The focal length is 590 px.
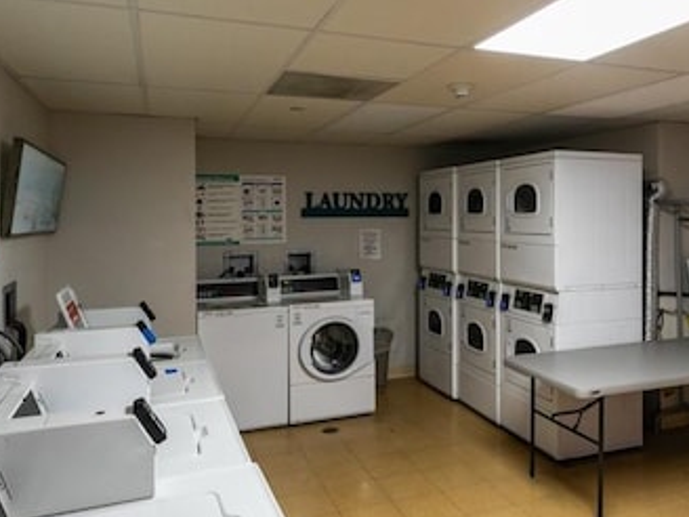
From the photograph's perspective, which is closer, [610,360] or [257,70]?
[257,70]

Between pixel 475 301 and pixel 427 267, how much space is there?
0.88m

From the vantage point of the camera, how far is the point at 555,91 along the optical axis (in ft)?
10.2

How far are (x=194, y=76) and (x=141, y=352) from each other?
1326 millimetres

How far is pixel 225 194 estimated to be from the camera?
17.4 feet

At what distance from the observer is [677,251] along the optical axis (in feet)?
13.8

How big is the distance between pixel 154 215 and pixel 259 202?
1298 millimetres

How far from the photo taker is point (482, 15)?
191 cm

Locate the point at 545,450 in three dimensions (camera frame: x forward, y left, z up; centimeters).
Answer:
(392, -135, -127)

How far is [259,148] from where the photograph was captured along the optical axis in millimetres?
5349

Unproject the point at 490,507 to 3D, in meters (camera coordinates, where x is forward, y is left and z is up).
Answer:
(3.29, -0.81, -1.35)

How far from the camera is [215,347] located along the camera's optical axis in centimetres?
453

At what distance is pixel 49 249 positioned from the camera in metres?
3.96

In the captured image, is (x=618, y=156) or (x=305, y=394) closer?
(x=618, y=156)

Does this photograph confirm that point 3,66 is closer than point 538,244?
Yes

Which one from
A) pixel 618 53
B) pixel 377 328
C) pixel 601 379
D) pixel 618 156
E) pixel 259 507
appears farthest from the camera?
pixel 377 328

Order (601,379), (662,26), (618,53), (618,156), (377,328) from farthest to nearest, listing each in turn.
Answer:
(377,328) > (618,156) > (601,379) > (618,53) > (662,26)

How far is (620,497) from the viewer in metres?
3.30

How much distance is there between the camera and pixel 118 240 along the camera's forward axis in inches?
164

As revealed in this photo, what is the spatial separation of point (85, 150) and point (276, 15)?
2551 millimetres

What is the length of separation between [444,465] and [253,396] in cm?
155

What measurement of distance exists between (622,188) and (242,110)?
2.62 m

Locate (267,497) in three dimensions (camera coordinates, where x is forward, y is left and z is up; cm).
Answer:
(164, 19, -62)
